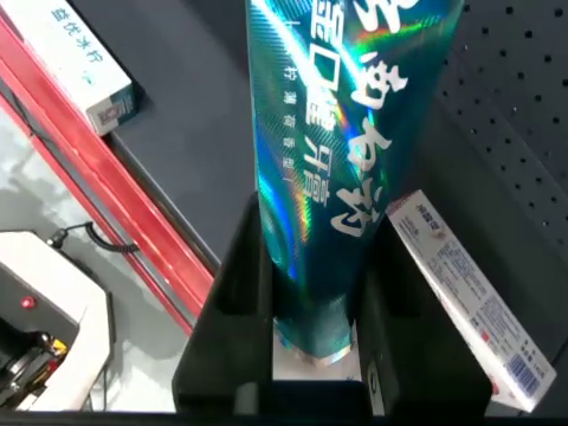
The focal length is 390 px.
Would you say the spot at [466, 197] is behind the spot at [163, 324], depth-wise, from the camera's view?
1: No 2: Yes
1
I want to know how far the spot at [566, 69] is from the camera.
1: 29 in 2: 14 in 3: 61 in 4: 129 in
2
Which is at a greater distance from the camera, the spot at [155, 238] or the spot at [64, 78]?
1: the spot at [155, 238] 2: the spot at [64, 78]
1
